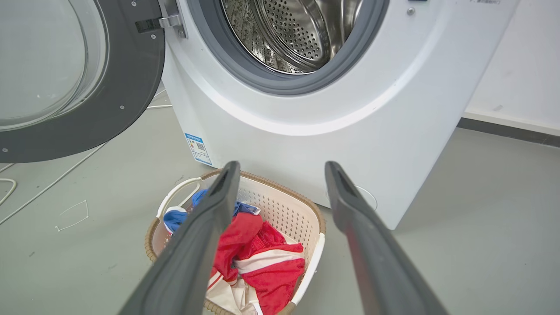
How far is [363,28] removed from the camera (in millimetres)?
296

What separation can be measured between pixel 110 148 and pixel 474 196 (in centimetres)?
126.9

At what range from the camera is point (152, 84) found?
44.1cm

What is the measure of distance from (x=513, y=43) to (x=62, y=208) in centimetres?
147.5

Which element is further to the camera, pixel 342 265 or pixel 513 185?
pixel 513 185

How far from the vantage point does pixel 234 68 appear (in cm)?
44.0

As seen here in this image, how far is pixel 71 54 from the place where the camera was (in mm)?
341

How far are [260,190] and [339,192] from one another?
0.418 metres

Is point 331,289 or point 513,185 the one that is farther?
point 513,185

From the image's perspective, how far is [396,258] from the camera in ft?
0.202

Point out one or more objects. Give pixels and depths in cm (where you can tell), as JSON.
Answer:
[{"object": "perforated steel drum", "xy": [302, 30], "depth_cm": 68.0}, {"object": "washing machine door", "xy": [61, 75], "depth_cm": 34.9}, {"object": "grey rubber ring", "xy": [285, 85]}]

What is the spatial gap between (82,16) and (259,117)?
335mm

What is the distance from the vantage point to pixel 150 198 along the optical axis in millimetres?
651

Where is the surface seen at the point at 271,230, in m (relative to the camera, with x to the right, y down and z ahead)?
(-0.015, 0.179, 0.512)

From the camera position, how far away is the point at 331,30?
2.113ft

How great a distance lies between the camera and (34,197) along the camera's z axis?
68.2 centimetres

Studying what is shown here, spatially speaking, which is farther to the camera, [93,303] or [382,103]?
[93,303]

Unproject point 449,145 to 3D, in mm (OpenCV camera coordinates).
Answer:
(615, -33, 756)
